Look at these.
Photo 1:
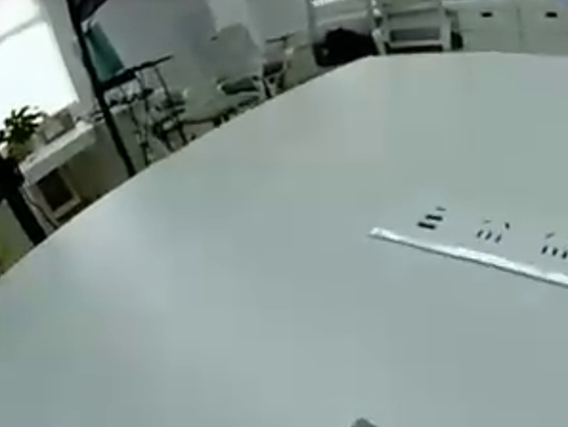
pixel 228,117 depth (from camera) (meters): 3.09
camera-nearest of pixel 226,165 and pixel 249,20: pixel 226,165
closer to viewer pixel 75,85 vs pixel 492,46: pixel 492,46
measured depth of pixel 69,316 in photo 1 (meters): 0.30
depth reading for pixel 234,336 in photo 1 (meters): 0.22
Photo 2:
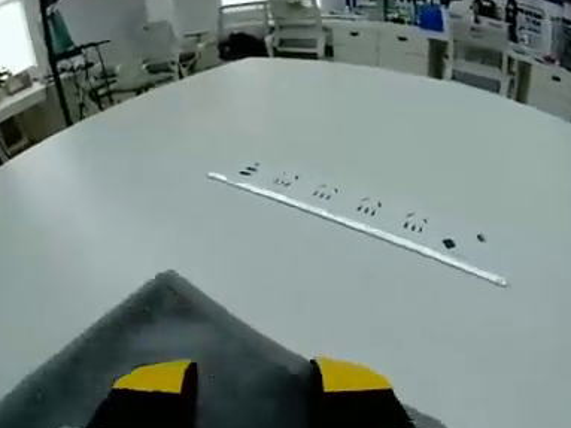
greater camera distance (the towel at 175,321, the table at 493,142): table
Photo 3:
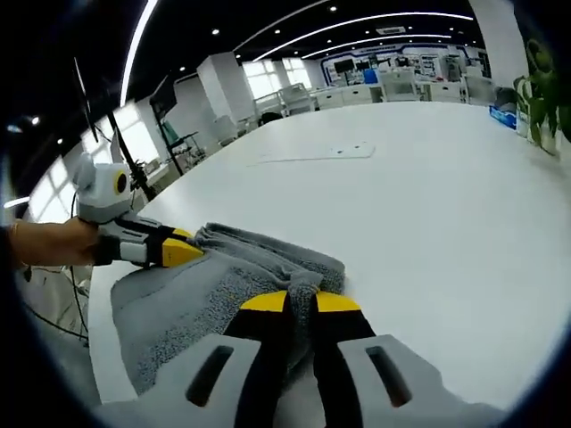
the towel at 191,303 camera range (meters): 0.12
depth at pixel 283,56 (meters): 5.17
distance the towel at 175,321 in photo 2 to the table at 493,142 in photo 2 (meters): 0.45
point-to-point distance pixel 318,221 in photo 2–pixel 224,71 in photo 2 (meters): 0.67
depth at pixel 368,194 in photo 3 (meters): 0.21
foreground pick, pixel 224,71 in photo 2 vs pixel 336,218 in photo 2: pixel 336,218 in photo 2
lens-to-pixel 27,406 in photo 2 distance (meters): 0.10
